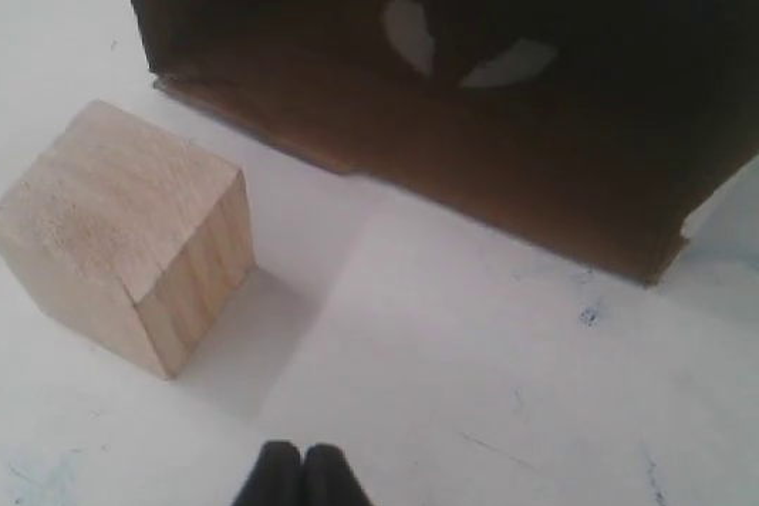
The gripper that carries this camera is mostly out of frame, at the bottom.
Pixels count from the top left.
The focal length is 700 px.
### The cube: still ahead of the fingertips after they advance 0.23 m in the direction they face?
No

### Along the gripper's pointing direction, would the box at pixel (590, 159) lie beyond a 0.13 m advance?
Yes

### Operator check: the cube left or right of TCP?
Left

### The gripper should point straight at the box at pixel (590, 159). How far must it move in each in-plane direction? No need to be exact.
Right: 0.13 m; up: 0.03 m

